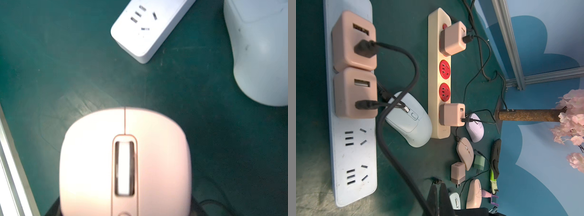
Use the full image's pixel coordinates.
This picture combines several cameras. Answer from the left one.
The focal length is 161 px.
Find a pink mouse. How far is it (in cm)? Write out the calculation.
Pixel: (90, 168)
Edges: (59, 181), (192, 181)
Span in pixels = 192 - 59 = 133 px
Actual span ≈ 5.7 cm
Distance from the camera = focal length × actual span / span in pixels = 161 × 5.7 / 133 = 6.9 cm
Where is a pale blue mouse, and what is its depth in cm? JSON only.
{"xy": [279, 44], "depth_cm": 11.9}
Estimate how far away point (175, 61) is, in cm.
16.6
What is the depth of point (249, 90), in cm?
13.8
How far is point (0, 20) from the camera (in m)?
0.239
